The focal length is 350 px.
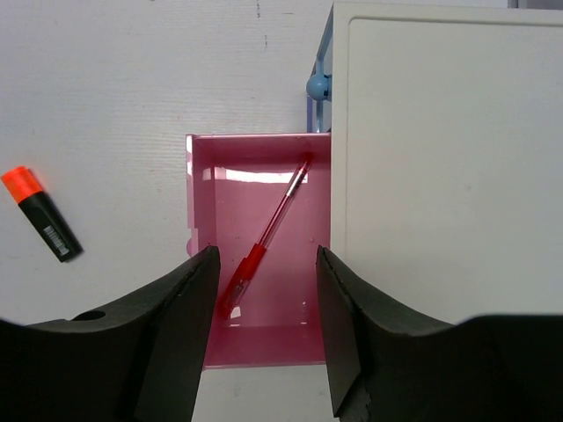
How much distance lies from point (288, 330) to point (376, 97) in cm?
18.5

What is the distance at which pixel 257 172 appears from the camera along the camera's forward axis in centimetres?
28.2

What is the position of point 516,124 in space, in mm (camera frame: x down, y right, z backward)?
(-59, 150, -218)

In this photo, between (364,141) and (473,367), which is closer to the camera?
(473,367)

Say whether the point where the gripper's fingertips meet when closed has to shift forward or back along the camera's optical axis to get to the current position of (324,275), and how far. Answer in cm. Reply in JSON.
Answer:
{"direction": "back", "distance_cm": 2.6}

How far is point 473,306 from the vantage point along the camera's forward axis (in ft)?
0.721

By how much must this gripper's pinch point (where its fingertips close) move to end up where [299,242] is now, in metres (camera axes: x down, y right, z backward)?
(0.005, 0.021, -0.137)

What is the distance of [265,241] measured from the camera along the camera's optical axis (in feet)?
0.926

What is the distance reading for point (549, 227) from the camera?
8.68 inches

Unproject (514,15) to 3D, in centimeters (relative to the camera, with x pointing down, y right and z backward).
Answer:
(-12.7, 14.7, -21.5)

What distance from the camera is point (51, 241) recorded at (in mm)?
350

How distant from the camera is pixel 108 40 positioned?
35.8 cm

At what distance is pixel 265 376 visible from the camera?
0.375m

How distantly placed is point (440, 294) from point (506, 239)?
0.056 metres

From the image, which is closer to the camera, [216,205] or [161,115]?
[216,205]

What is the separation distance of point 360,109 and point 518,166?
0.357 feet

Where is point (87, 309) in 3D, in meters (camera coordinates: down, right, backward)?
(0.099, -0.207, -0.364)

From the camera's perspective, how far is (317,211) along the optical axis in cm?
28.7

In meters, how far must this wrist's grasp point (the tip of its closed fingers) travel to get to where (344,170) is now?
0.090

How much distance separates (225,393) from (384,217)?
0.915 feet

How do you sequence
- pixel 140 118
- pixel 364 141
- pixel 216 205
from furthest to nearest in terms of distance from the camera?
pixel 140 118 → pixel 216 205 → pixel 364 141

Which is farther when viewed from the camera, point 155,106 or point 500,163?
point 155,106

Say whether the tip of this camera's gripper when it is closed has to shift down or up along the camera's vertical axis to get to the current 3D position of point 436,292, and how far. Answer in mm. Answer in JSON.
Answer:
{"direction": "down", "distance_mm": 32}

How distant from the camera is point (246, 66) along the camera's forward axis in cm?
36.6

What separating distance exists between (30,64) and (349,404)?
440 mm

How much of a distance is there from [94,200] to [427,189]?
32.4cm

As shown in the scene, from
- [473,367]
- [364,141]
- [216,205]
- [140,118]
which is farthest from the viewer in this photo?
[140,118]
